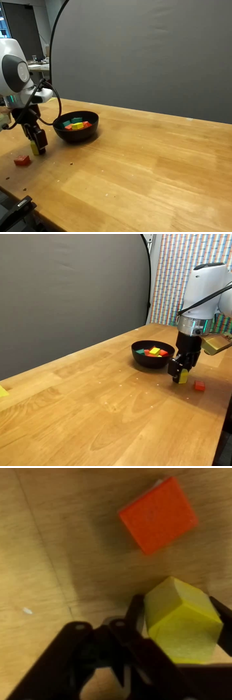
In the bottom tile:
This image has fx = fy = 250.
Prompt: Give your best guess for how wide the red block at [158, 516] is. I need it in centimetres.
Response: about 3.3 cm

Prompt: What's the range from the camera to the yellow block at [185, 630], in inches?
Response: about 5.1 in

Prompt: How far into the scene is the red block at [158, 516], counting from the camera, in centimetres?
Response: about 12.3 cm

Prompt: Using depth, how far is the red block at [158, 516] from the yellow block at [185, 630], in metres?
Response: about 0.060 m

